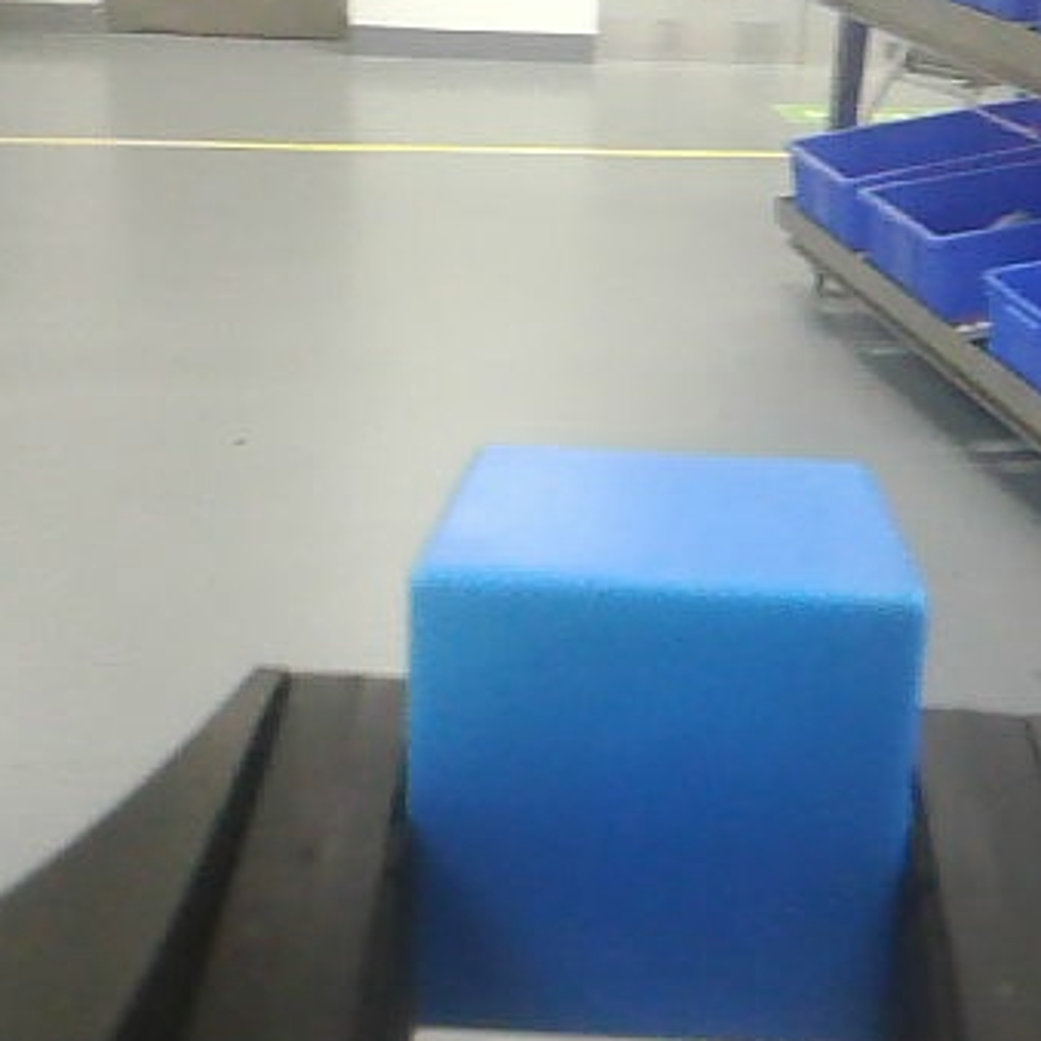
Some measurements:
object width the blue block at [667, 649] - 3.3 centimeters
